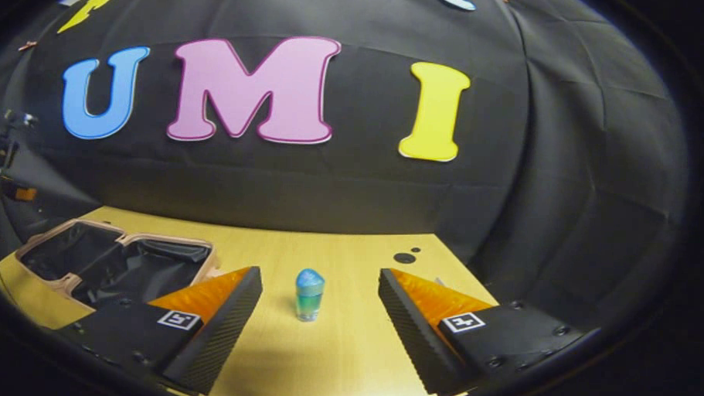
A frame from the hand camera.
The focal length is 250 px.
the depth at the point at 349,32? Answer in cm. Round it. About 41 centimetres from the camera.
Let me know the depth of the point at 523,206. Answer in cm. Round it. Roughly 64 centimetres.
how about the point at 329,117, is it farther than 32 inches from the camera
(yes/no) no
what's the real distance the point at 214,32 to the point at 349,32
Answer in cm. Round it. They're about 30 centimetres apart.
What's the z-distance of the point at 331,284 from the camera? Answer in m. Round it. The camera is 0.46 metres from the point at 331,284.
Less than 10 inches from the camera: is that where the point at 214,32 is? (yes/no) no
